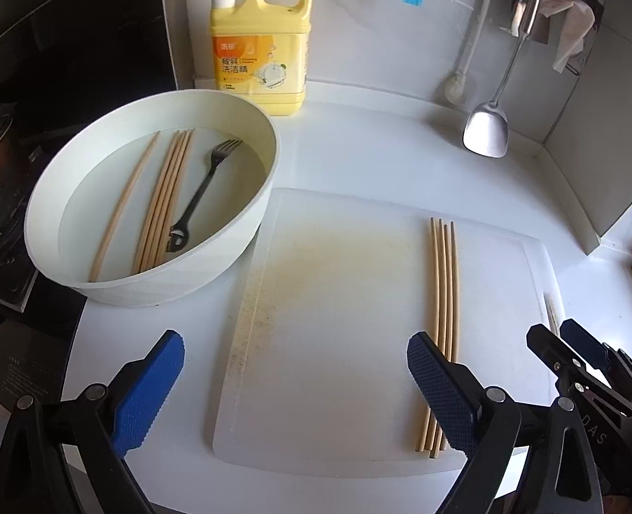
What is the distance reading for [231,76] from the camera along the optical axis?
0.338 meters

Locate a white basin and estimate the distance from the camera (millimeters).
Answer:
[147, 287], 177 millimeters

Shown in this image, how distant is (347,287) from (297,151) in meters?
0.206

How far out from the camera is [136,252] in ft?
0.763

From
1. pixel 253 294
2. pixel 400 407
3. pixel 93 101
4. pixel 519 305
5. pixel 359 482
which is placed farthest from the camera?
pixel 93 101

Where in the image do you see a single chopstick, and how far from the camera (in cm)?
(120, 205), 25.6 cm

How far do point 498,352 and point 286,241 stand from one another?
241 mm

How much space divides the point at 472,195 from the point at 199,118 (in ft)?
1.294

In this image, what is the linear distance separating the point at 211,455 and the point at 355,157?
1.223 ft

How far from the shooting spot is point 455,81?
1.268ft

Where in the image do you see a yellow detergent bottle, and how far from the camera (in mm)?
[261, 53], 310 mm

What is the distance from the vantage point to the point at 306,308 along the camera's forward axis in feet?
0.782

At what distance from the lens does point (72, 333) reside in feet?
0.660

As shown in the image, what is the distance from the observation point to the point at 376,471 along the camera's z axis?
171 millimetres

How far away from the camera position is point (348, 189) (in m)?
0.329

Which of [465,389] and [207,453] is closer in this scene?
[465,389]

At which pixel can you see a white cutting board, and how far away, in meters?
(334, 329), 0.231 meters

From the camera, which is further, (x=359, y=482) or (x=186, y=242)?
(x=186, y=242)

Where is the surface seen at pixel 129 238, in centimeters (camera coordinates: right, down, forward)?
(-18.4, -1.8, 24.0)

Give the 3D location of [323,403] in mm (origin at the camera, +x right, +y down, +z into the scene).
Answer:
(7, 112, 198)

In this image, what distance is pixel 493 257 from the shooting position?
292 mm

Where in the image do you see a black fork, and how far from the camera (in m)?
(202, 188), 0.277 m

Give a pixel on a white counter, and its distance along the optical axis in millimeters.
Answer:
[380,161], 370 millimeters
